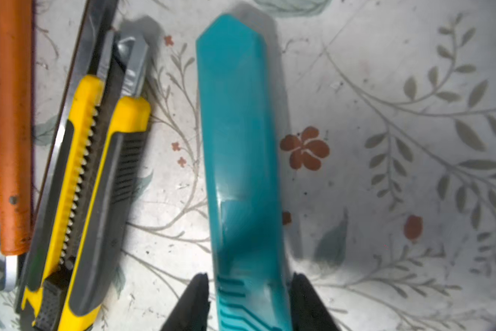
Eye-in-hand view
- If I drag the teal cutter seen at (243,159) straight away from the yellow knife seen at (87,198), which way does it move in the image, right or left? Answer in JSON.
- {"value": "right"}
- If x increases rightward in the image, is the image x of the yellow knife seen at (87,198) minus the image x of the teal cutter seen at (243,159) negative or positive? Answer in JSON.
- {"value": "negative"}
